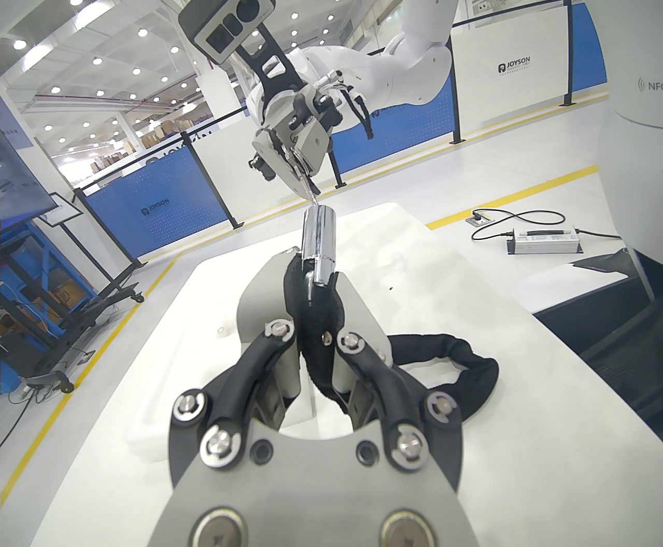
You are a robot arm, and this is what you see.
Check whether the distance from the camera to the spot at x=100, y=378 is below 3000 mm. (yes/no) yes
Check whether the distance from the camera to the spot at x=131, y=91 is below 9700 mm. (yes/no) yes
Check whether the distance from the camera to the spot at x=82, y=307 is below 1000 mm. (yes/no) no
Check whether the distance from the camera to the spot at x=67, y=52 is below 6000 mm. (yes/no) yes
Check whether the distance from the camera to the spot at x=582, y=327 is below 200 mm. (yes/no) no
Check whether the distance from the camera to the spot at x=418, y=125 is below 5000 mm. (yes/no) yes
